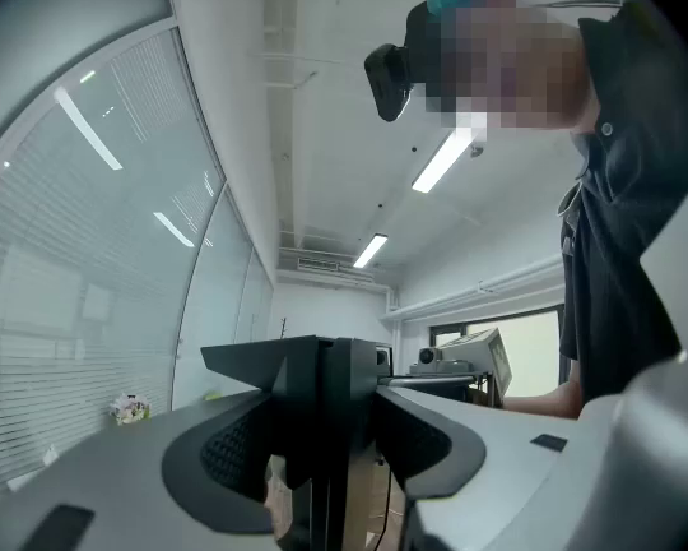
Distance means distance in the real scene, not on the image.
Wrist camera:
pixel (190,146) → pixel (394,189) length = 2.41 m.
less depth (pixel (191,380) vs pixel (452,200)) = Pixel (191,380).
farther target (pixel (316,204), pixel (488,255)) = Pixel (316,204).
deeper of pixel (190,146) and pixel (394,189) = Pixel (394,189).
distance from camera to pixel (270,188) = 2.46 m.
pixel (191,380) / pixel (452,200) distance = 3.44 m.
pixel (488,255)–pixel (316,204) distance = 2.60 m.
